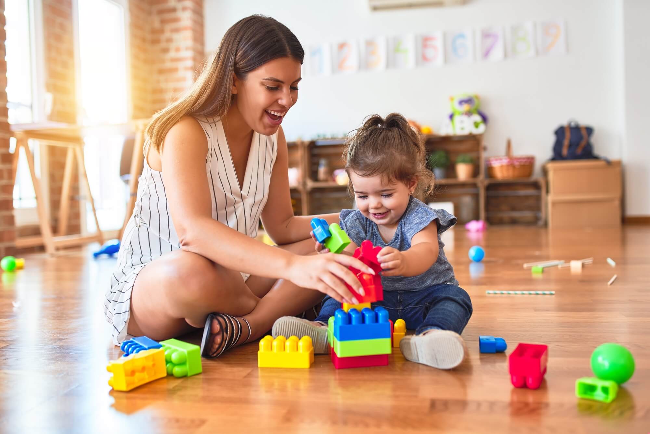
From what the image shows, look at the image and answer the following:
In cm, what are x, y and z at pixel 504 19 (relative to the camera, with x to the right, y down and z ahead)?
(155, -170, 482)

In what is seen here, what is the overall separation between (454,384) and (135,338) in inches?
23.6

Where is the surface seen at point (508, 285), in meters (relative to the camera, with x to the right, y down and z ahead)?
(0.61, 0.23, 1.86)

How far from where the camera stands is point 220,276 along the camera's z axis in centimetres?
111

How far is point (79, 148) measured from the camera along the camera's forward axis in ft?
11.8

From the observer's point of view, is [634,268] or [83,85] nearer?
[634,268]

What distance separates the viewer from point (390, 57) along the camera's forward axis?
5.02 metres

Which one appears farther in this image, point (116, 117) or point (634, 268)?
point (116, 117)

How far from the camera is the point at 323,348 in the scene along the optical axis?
112cm

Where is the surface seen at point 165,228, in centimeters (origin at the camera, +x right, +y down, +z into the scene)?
(-36, 3, 127)

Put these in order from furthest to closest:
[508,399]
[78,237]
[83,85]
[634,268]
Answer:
1. [83,85]
2. [78,237]
3. [634,268]
4. [508,399]

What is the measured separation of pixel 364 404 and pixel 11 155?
3074 millimetres

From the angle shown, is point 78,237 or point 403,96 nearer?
point 78,237

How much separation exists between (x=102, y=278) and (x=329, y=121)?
128 inches

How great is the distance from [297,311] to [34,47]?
336 centimetres

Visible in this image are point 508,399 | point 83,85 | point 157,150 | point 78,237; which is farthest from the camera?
point 83,85

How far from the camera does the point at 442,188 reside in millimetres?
4738

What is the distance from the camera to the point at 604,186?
4.45 meters

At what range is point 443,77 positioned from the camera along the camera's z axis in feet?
16.2

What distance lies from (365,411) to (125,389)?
1.32 feet

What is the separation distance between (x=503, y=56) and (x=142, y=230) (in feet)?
14.1

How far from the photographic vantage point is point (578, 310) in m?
1.45

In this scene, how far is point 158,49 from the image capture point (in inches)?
204
